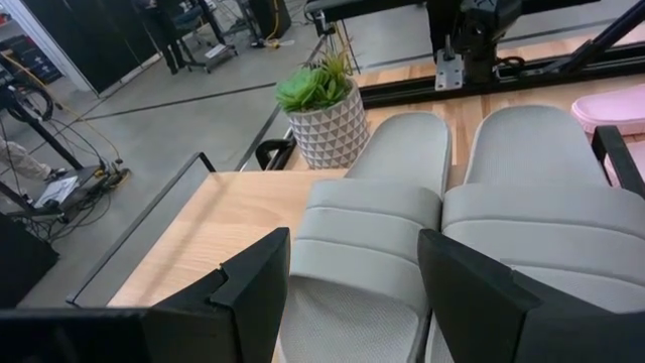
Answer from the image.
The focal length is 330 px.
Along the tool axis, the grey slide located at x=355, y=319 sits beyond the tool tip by 74 millimeters.
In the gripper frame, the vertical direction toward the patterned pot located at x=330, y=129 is down.
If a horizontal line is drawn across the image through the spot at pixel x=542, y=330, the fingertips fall above it.
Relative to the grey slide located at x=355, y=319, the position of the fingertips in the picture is higher.
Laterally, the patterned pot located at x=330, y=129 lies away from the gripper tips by 5 millimeters to the left.
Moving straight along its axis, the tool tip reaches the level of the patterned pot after 420 millimeters.
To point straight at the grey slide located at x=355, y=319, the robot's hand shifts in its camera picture down.
